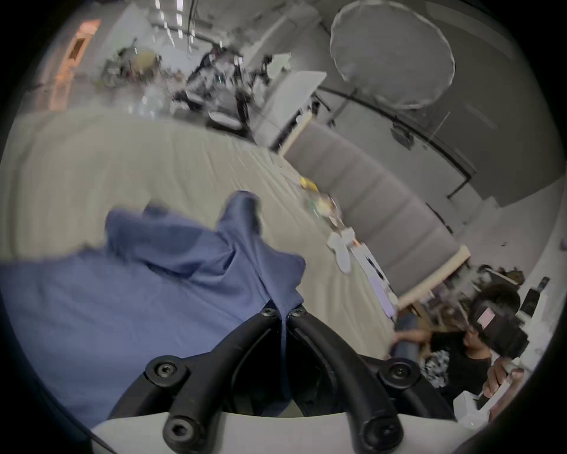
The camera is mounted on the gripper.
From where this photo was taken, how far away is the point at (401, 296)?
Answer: 57.5 centimeters.
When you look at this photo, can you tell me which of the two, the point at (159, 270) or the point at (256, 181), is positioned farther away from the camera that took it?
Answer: The point at (256, 181).
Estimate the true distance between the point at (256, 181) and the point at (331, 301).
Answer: 43.6 centimeters.
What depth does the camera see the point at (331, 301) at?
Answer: 33.7 centimeters.
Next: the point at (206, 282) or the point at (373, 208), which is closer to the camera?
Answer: The point at (206, 282).
